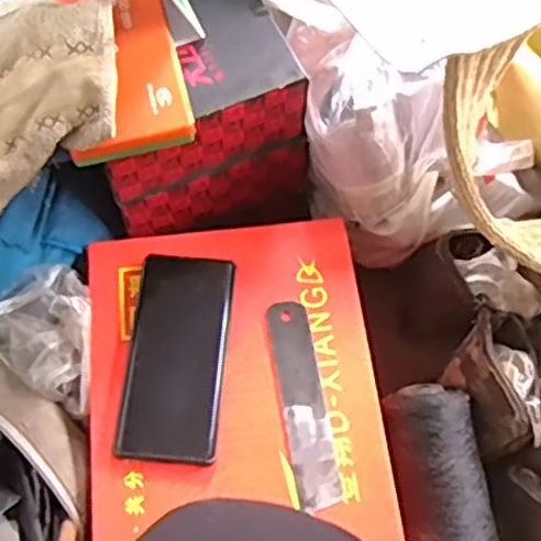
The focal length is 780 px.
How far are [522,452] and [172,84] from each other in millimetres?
386

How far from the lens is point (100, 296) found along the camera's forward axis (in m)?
0.629

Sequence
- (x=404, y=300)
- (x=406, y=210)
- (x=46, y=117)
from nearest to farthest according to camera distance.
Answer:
(x=46, y=117) → (x=406, y=210) → (x=404, y=300)

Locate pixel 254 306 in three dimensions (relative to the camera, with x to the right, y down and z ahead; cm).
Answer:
(-1.3, 2.8, 62.8)

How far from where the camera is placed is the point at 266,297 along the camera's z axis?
63.1cm

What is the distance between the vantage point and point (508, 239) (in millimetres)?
596

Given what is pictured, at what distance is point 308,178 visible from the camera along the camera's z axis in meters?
0.717

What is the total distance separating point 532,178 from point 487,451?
0.833 feet

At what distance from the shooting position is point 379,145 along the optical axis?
2.028ft

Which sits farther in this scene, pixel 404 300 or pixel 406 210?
pixel 404 300

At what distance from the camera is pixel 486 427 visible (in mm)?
629

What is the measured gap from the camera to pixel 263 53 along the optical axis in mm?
598

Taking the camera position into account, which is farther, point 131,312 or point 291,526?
point 131,312

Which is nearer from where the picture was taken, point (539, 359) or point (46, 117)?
point (46, 117)

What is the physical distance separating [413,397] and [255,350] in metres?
0.129

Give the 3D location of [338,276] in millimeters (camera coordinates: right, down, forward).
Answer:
(56, 5, 648)

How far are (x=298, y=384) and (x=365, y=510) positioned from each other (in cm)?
10.3

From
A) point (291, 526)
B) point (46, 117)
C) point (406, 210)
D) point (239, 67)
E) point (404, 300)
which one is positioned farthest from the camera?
point (404, 300)

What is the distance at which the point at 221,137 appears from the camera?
0.609m

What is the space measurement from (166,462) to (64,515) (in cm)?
8.1

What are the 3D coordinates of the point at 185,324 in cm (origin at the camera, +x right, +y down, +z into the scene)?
(-6.7, 4.3, 62.1)

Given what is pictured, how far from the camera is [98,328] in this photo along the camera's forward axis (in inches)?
24.28

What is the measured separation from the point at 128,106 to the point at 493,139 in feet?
1.190
